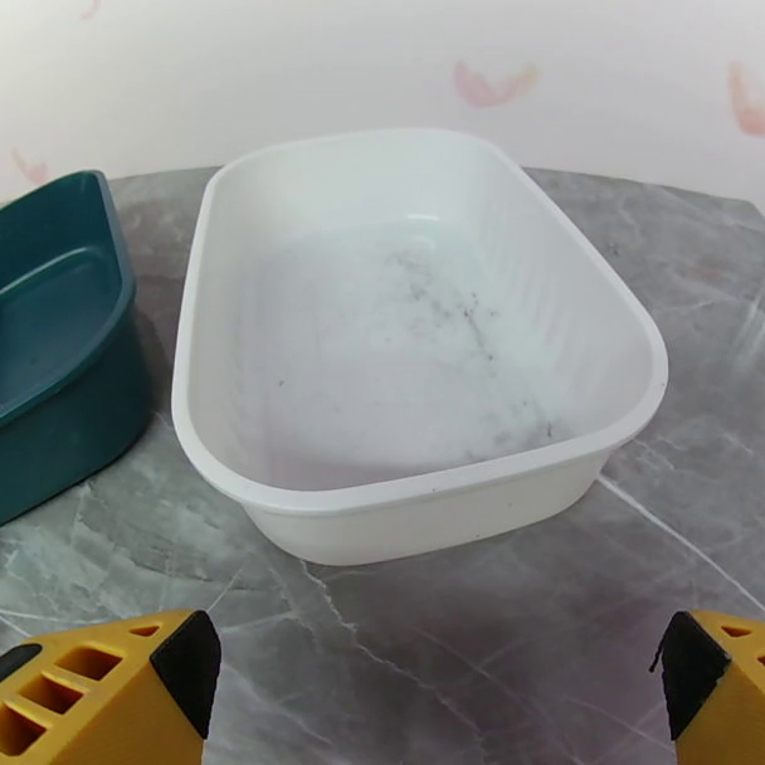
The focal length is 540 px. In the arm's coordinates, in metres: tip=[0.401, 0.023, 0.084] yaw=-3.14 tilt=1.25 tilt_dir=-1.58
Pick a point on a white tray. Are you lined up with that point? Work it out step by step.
White tray: at (424, 340)
Going straight down, the gripper lands at: (435, 712)
Error right in the image ≈ -0.005 m
Error up in the image ≈ 0.169 m
Image right, in the arm's axes = (cos(yaw), sin(yaw)) = (cos(-3.14), sin(-3.14)) = (-1.000, -0.002)
Image up, in the arm's axes = (-sin(yaw), cos(yaw)) = (0.002, -1.000)
Move = error right · image right + error up · image up = -0.005 · (-1.000, -0.002) + 0.169 · (0.002, -1.000) = (0.005, -0.169) m
New position = tip + move = (0.401, 0.023) + (0.005, -0.169) = (0.406, -0.146) m
Distance to move = √(0.005² + (-0.169)²) = 0.169 m
Lined up (within 0.02 m)? 0.169 ≥ 0.02, so no
